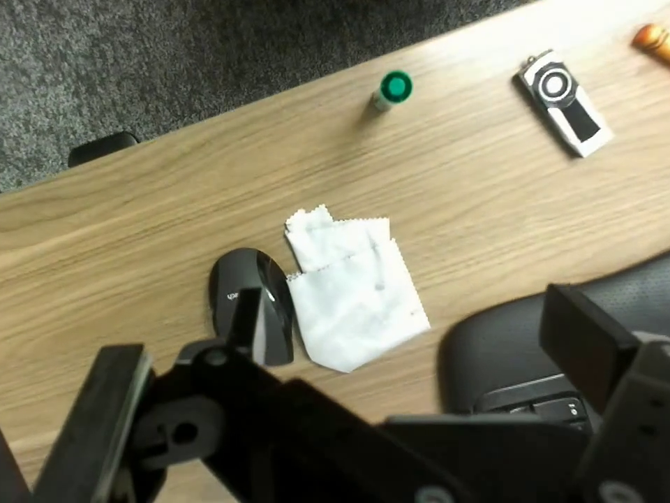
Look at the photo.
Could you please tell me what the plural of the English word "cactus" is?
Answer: Cacti or cactuses
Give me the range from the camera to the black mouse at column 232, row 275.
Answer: 421 mm
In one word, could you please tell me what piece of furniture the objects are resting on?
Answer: Table
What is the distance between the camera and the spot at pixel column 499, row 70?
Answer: 408 mm
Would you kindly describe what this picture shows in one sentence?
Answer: A robot gripper is above a wood-grain surface holding a black computer mouse, a white cloth, a green-topped cylindrical item, a small silver and black object, and a black padded item at the right.
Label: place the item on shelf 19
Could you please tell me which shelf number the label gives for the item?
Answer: The label says the item should go on shelf 19.
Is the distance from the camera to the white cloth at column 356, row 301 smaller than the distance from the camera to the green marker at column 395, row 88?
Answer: no
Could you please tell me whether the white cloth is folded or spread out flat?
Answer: The white cloth is loosely folded.
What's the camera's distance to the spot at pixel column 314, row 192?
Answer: 437 mm
